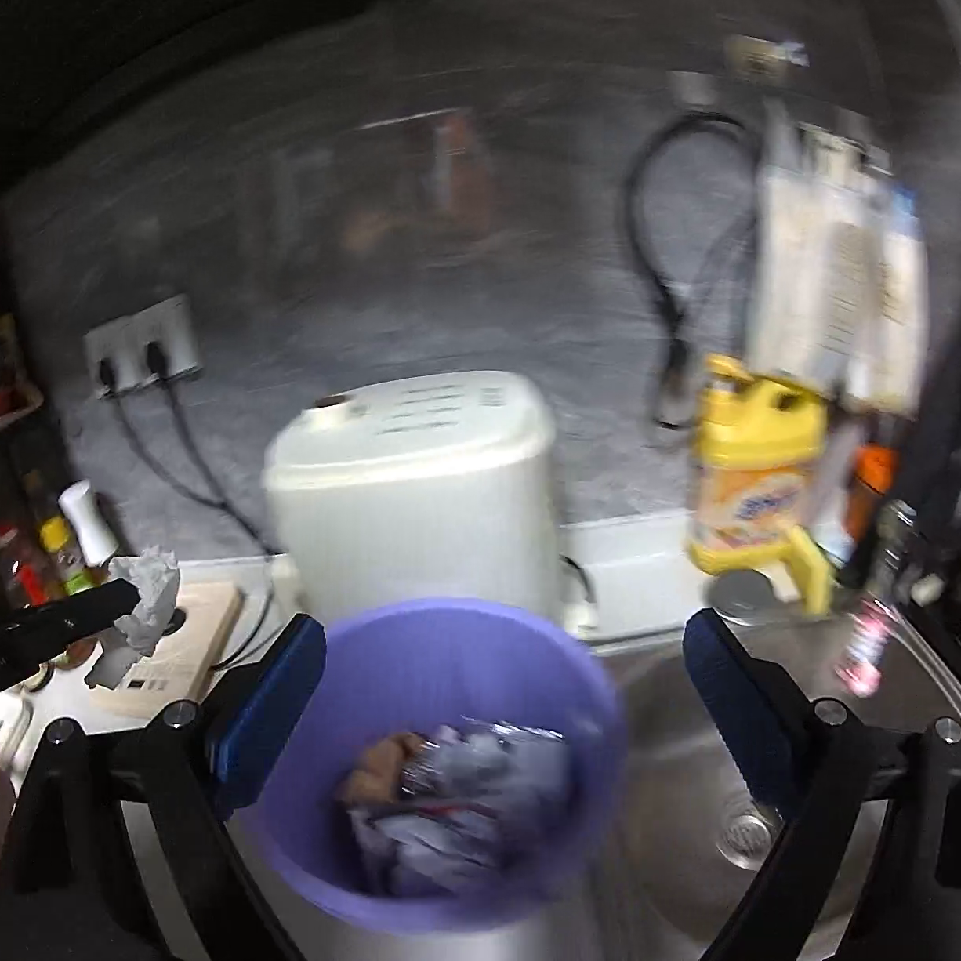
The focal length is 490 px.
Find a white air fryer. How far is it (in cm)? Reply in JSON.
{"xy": [422, 484], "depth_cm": 27.3}
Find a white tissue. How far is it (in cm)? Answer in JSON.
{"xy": [156, 573], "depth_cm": 17.4}
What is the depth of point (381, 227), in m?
0.409
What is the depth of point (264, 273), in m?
0.418
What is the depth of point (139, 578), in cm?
16.8
